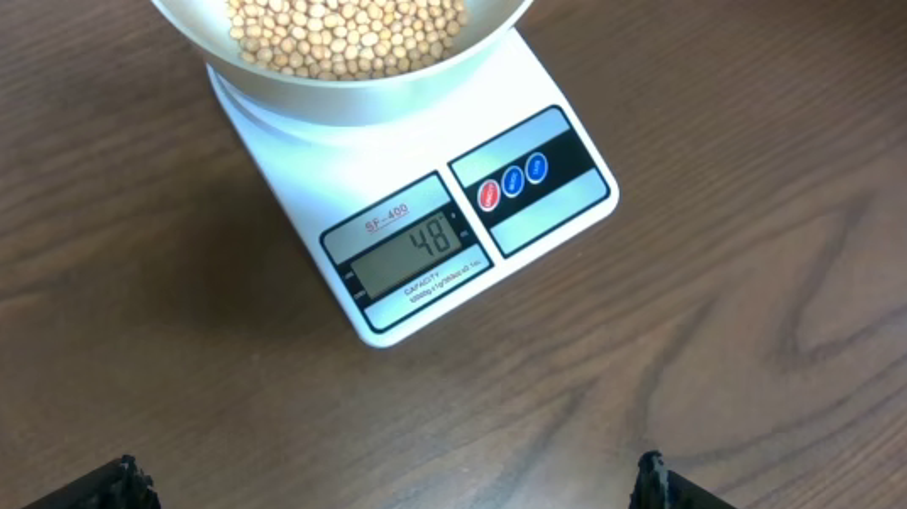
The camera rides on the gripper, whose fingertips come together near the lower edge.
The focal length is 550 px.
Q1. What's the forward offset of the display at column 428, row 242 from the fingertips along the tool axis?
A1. 7.3 inches along the approach axis.

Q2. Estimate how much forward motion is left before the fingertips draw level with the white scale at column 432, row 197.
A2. 7.7 inches ahead.

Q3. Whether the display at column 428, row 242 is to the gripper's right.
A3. Yep.

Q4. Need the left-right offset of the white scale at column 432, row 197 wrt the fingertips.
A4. Roughly 0.7 inches to the right.

